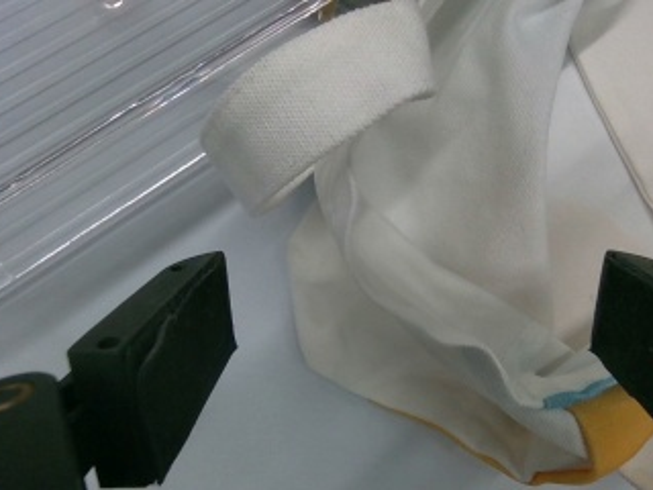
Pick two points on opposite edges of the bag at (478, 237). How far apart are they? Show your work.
Actual size ≈ 17.7 cm
Edges: (322, 373), (603, 130)
Size in the image = √((603 - 322)² + (373 - 130)²) = 371 px
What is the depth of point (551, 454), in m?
0.15
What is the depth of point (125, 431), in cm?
6.3
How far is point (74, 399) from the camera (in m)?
0.06
